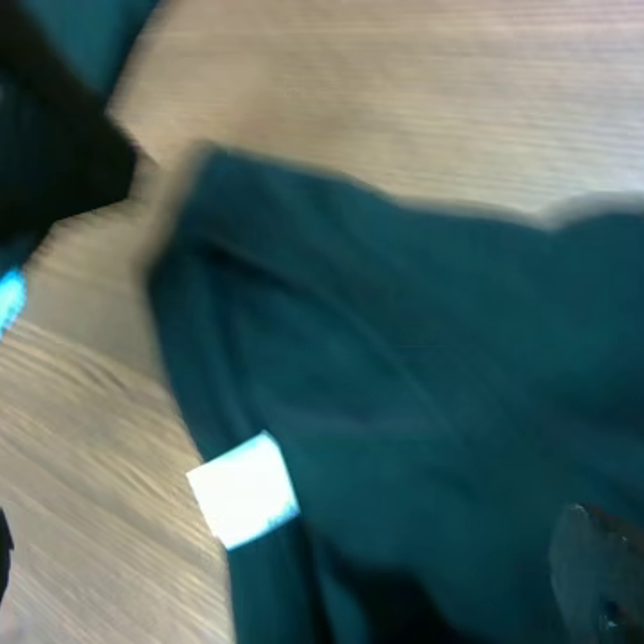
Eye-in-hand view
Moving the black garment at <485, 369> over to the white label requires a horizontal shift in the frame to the left.
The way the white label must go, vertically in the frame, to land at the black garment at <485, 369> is up.
